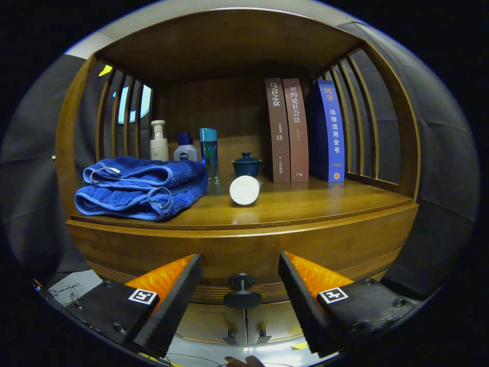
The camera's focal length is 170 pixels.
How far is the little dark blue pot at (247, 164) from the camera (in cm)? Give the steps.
True span ≈ 6.2 cm
Opposite edges: (232, 163), (259, 164)
Span in the image = √((259 − 232)² + (164 − 163)²) = 27 px
Distance from the camera = focal length × true span ÷ span in the image = 170 × 6.2 ÷ 27 = 39.0 cm
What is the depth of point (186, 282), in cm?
9.2
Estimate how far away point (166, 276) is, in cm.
9.3
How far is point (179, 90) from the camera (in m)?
0.425
